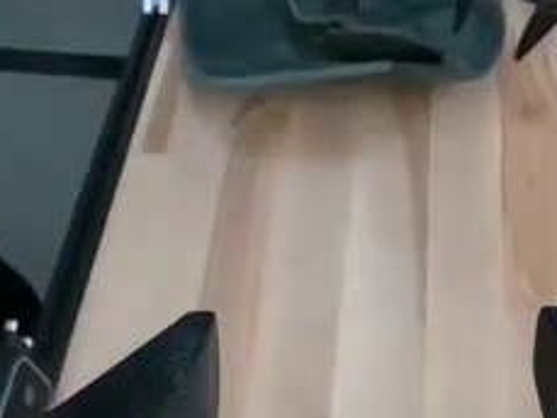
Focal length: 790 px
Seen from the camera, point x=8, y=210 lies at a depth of 156.3 cm.
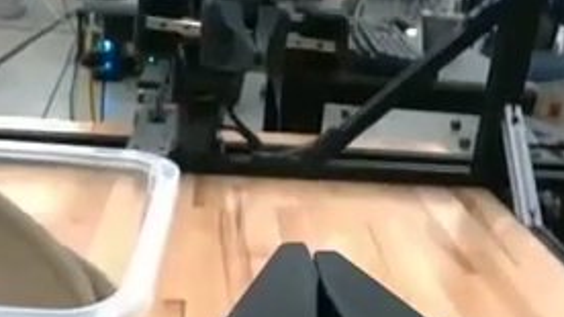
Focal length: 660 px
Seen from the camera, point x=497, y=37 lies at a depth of 77.1 cm.
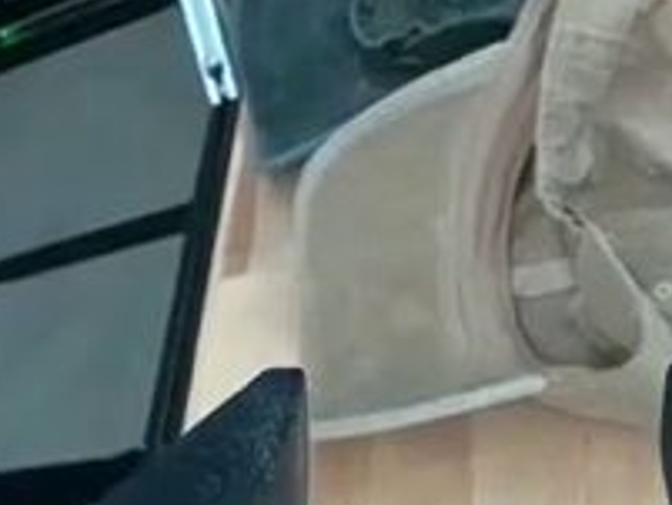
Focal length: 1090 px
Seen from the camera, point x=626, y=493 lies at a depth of 37.6 cm.
